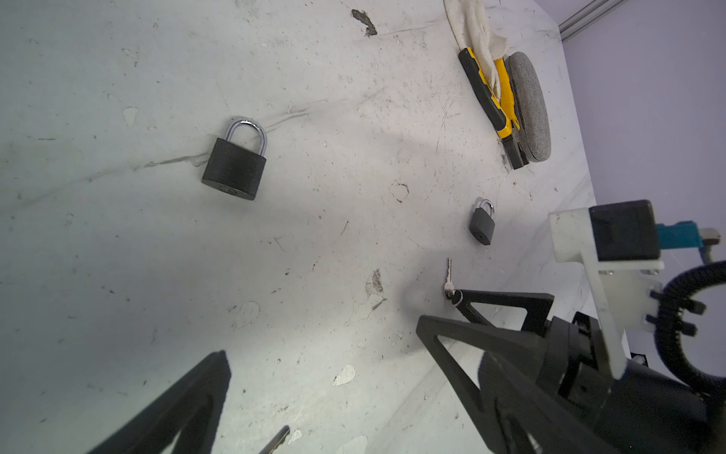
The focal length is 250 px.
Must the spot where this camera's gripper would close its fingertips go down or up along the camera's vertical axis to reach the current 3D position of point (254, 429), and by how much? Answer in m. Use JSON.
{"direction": "down", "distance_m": 0.065}

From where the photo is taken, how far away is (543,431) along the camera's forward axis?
0.065 meters

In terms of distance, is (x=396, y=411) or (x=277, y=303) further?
(x=396, y=411)

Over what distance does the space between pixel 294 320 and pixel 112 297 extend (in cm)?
9.8

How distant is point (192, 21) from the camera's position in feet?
0.575

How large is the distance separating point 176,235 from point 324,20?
216 millimetres

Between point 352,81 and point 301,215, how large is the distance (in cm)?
13.5

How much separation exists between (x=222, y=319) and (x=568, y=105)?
0.739 meters

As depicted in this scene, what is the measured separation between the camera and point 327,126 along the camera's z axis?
0.713 ft

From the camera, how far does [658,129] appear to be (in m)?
0.518

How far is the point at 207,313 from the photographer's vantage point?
0.496ft

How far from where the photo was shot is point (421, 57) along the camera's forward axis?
0.304 metres

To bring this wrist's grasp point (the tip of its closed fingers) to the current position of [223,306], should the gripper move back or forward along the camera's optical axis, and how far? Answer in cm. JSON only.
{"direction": "forward", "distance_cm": 6.2}

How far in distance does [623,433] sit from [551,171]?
415 millimetres

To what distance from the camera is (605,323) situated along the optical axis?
147mm

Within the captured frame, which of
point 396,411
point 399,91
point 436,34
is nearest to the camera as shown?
point 396,411

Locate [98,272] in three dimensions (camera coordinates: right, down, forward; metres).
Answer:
(-0.132, 0.023, 0.130)

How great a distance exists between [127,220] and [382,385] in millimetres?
200

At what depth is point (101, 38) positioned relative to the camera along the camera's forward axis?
0.483 feet

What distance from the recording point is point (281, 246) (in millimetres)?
180

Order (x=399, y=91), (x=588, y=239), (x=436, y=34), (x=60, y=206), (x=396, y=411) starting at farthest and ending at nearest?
1. (x=436, y=34)
2. (x=399, y=91)
3. (x=396, y=411)
4. (x=588, y=239)
5. (x=60, y=206)

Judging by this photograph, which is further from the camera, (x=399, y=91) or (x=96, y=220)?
(x=399, y=91)

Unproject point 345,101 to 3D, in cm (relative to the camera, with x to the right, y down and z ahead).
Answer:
(-1.0, -10.4, 23.2)

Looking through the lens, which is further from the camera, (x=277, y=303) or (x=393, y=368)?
(x=393, y=368)

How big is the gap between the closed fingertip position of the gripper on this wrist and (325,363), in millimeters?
100

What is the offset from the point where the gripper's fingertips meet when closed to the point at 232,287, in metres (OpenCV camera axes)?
(-0.077, -0.013, 0.067)

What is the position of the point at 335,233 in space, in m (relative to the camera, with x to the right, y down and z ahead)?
(-0.017, 0.007, 0.204)
